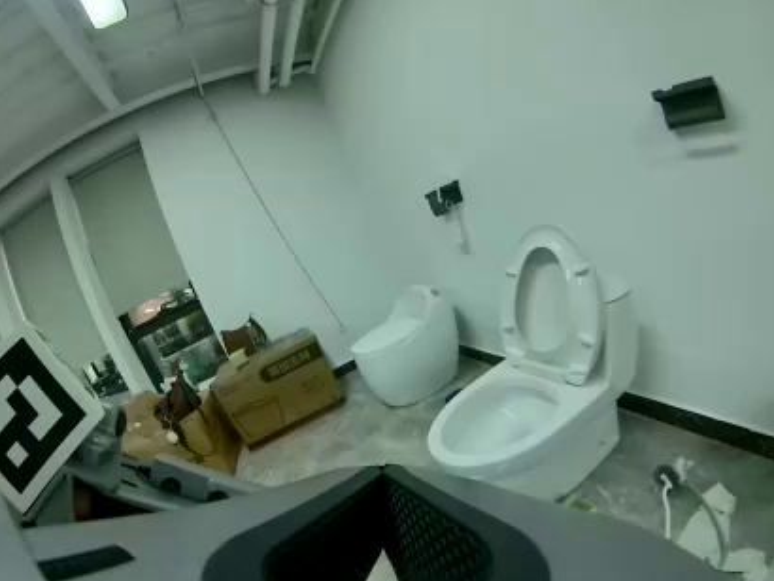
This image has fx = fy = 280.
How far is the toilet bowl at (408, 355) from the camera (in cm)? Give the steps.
Actual size ≈ 67.1 cm
Opposite edges: (371, 390), (451, 310)
Size in the image = √((451 − 371)² + (390 − 310)²) = 113 px
Distance = focal length × actual size ÷ size in the image = 280 × 67.1 ÷ 113 = 166.3 cm
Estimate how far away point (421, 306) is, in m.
1.69
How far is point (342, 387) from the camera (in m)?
2.22
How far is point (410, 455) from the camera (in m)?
1.29
